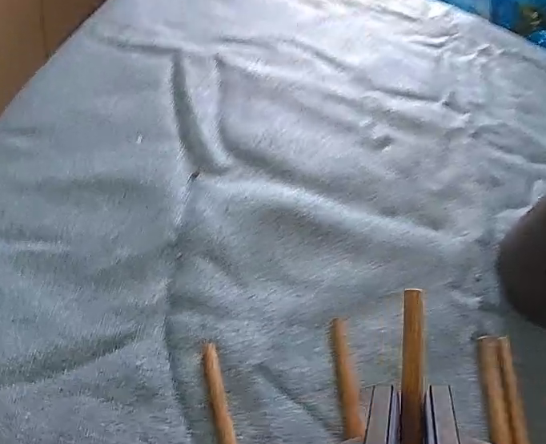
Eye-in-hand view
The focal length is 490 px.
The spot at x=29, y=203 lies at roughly 9.4 inches from the camera.
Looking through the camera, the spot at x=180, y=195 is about 10.2 inches away.
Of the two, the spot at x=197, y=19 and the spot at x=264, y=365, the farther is the spot at x=197, y=19.
